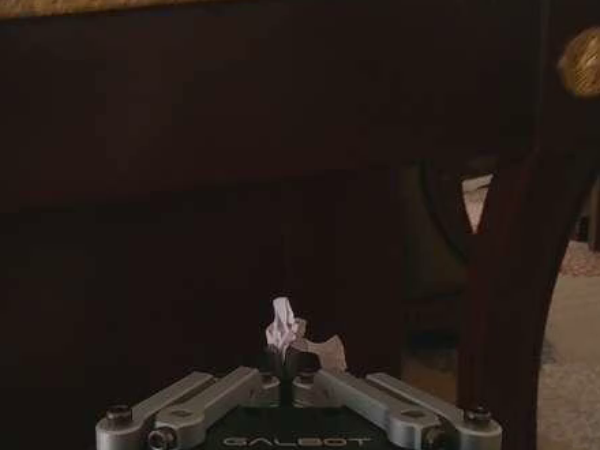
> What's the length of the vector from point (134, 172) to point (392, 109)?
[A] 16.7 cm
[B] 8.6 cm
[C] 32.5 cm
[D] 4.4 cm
A
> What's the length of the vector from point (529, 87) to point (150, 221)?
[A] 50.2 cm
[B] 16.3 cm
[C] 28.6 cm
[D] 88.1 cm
A
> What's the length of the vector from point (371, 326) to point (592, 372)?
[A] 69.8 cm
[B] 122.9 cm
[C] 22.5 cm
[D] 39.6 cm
A
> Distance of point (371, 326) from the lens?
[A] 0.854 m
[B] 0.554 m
A
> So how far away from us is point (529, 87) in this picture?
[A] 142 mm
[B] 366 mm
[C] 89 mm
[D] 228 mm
B
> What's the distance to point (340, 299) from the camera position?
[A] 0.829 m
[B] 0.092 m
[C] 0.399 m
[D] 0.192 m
A
